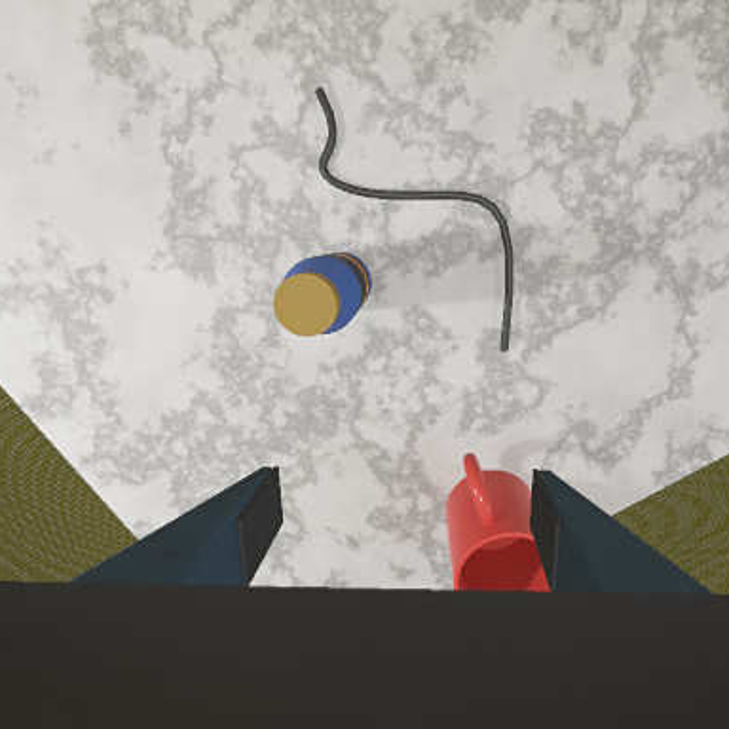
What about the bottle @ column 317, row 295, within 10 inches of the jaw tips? Yep.
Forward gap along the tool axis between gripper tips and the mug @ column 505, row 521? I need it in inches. About 6.3 inches along the axis.
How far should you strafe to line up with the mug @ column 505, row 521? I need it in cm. Close to 5.4 centimetres right.
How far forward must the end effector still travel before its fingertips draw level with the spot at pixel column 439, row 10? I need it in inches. 9.0 inches in the pointing direction.
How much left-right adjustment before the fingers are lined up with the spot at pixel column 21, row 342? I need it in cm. That's 29.4 centimetres left.
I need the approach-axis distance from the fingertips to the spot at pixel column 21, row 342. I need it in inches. 8.5 inches in the pointing direction.
